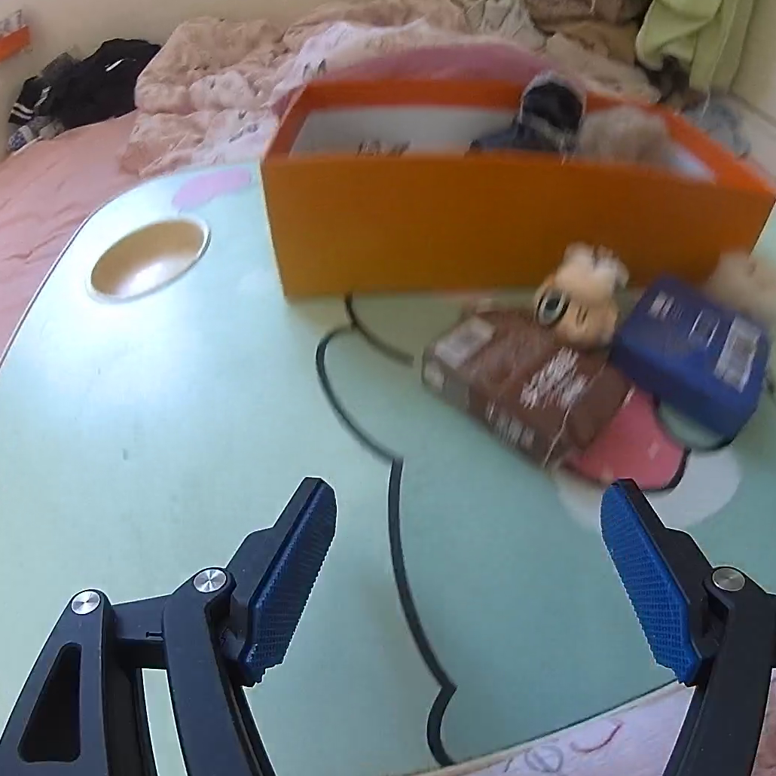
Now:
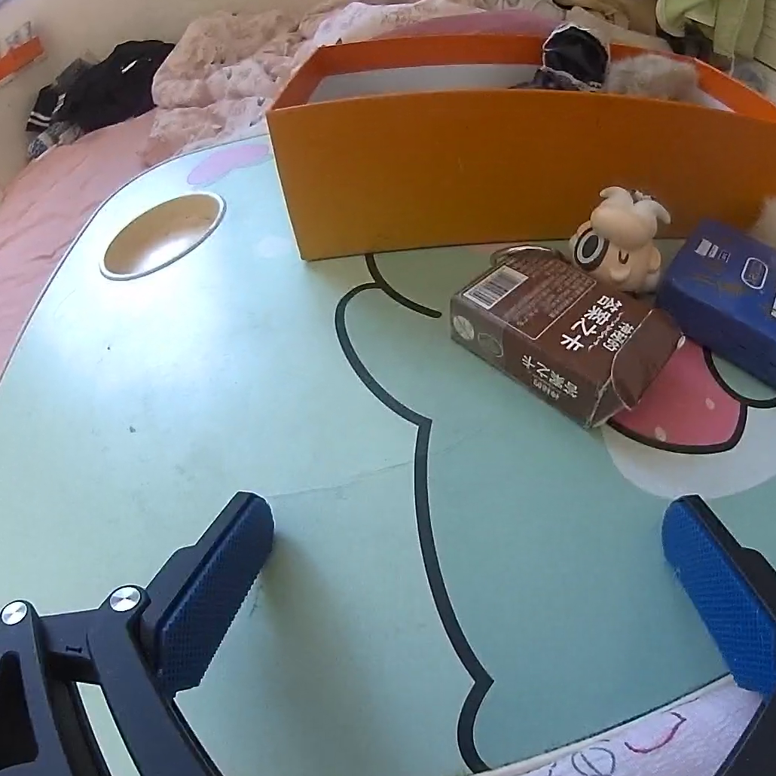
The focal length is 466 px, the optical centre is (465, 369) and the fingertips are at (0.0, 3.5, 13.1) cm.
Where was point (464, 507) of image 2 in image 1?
[431, 537]
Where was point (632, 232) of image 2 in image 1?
[590, 296]
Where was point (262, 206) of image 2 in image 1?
[246, 237]
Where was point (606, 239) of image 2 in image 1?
[565, 301]
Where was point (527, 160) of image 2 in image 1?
[500, 219]
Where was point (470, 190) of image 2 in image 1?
[445, 244]
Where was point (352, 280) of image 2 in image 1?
[332, 321]
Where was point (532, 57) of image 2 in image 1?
[509, 103]
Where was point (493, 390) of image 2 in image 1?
[458, 434]
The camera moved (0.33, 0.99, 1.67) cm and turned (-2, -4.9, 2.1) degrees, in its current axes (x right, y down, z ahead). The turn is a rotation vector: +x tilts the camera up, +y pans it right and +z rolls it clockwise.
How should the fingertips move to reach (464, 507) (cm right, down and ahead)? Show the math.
In image 1: (431, 537)
Lens distortion: too large to triangulate
Depth by eye ≈ 11.8 cm
Right of the camera = (x - centre x) · depth / focal length = (464 - 465) · 11.8 / 466 = 0.0 cm
Down from the camera = (y - centre y) · depth / focal length = (507 - 369) · 11.8 / 466 = 3.5 cm
Offset = (right, down, depth) - fingertips = (0.0, 3.5, 11.8) - (0.0, 3.5, 13.1) = (0.0, 0.0, -1.3) cm
Would closing now pinch that exact spot? yes
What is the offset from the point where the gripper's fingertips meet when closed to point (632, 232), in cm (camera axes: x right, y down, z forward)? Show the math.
In image 1: (590, 296)
Lens distortion: too large to triangulate
Depth by eye ≈ 13.9 cm
Right of the camera ≈ 5.4 cm
Down from the camera ≈ -4.4 cm
Offset = (right, down, depth) - fingertips = (5.4, -4.4, 13.9) - (0.0, 3.5, 13.1) = (5.4, -7.9, 0.8) cm
Would closing now pinch that exact spot? no
